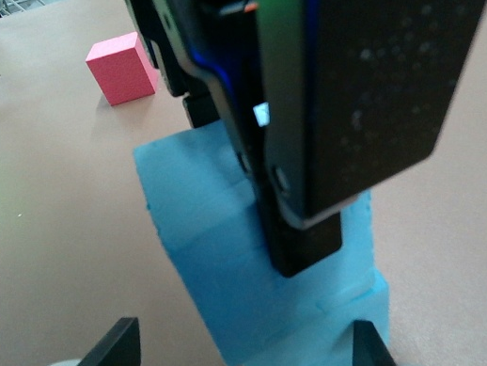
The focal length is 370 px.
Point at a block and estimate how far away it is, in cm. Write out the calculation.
Pixel: (126, 76)
Endpoints: (107, 40), (138, 97)
Size in the image = sqrt((138 - 107)^2 + (97 - 40)^2) = 65 px
Real size ≈ 7.5 cm
Depth = focal length * real size / size in the image = 370 * 7.5 / 65 = 42.7 cm
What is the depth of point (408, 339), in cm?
17.6
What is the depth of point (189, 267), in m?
0.099
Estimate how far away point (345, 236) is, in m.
0.116
